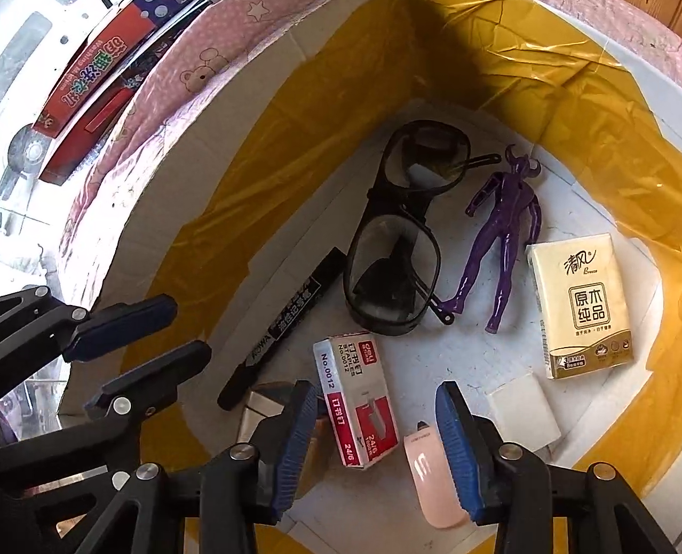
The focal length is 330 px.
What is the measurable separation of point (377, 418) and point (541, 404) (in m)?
0.088

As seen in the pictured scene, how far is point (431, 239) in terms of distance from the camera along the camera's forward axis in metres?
0.171

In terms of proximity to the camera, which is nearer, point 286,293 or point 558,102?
point 558,102

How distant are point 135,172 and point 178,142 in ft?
0.880

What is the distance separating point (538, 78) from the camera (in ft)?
0.383

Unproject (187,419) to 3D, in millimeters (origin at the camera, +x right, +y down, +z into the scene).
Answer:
(-113, 98, 201)

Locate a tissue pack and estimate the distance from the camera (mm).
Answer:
(581,305), 134 mm

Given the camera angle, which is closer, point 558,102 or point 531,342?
point 558,102

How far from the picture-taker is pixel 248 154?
0.146 meters

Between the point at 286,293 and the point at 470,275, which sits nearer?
the point at 470,275

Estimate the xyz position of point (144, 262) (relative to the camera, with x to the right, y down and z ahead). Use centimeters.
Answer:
(-9.2, -0.8, 13.4)

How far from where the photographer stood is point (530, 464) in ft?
0.201

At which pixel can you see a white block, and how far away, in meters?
(524,412), 0.139 meters

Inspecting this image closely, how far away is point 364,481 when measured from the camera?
0.174 meters

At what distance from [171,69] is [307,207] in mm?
269

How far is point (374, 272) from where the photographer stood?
0.186m

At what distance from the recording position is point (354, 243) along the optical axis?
7.36 inches

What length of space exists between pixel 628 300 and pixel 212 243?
24.3 centimetres

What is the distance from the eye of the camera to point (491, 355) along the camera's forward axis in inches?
6.55
